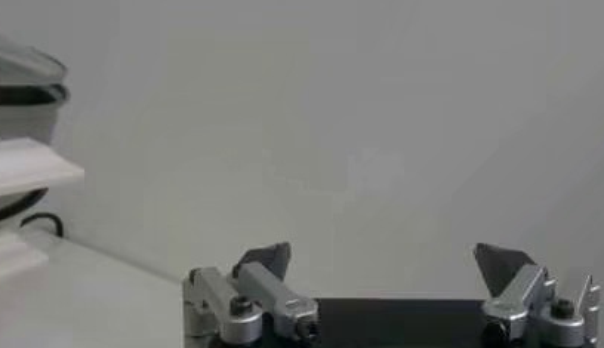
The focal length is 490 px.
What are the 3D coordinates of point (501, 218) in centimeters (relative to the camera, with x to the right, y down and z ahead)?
(22.6, 5.1, 53.2)

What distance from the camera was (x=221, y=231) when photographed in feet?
2.016

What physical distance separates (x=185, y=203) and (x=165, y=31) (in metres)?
0.209

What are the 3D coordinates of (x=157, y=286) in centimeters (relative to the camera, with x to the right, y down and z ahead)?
(-16.6, 13.0, 60.1)

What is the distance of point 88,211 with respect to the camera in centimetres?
65.0

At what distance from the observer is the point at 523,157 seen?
20.28 inches

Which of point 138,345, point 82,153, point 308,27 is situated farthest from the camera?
point 82,153

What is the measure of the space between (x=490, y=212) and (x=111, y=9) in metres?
0.512

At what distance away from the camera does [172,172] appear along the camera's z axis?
618mm

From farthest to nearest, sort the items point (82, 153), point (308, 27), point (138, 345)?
point (82, 153) > point (308, 27) > point (138, 345)

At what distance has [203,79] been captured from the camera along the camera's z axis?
592 millimetres

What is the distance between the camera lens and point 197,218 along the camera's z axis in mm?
619

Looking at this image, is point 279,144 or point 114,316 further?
point 279,144

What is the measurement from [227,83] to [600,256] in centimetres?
47.3

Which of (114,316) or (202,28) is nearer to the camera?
(114,316)

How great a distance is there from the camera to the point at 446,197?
0.543m

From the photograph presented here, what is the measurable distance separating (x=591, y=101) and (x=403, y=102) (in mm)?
205

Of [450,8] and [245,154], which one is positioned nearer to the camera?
[450,8]

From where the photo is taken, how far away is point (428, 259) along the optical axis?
56.0 cm

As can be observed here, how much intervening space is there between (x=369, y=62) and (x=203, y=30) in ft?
0.664

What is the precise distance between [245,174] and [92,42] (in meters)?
0.249

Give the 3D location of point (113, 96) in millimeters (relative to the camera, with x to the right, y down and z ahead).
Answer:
(-229, -96, 621)

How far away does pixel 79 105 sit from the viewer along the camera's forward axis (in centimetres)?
63.3
